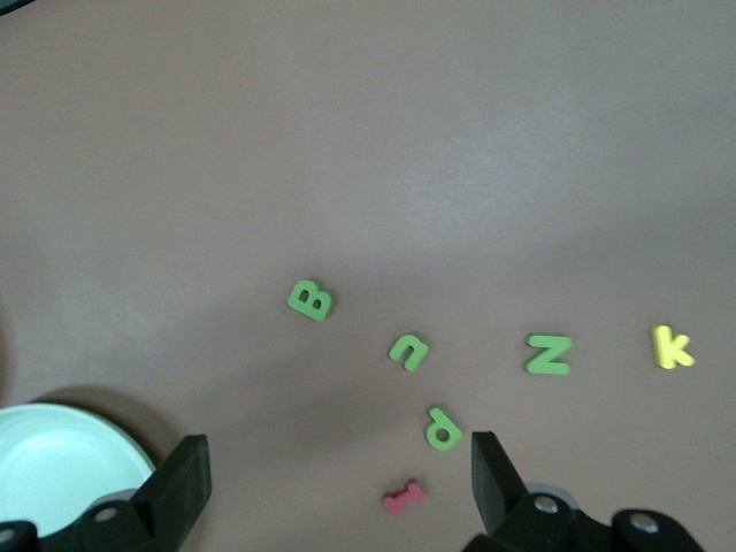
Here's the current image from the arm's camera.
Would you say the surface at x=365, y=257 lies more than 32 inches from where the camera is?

no

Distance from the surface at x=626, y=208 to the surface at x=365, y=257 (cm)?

20.0 centimetres or so.

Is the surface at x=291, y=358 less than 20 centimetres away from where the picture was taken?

no

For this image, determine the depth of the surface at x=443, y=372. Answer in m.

Around 0.349 metres.

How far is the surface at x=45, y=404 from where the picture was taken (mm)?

Its depth is about 343 millimetres.

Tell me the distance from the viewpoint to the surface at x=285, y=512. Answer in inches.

14.4 inches or so.

